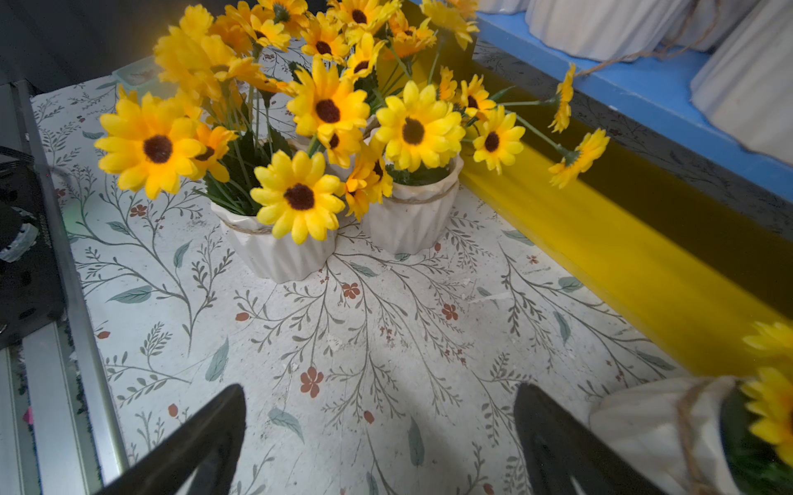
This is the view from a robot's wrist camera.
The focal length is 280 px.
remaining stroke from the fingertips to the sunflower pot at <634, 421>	4.5 cm
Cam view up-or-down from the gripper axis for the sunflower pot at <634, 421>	down
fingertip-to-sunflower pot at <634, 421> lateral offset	15.0 cm to the right
